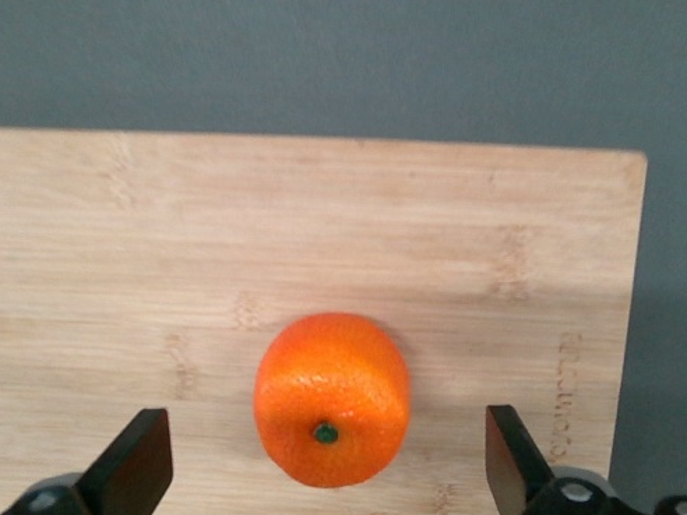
1. If the photo were rotated a quarter turn clockwise, would the cutting board at (129, 270) end up nearer the top or bottom?
(a) top
(b) bottom
(a) top
2. Which direction of camera yaw, right or left, would bring the cutting board at (129, 270) closer to the middle of the image?
(a) right
(b) left
(b) left
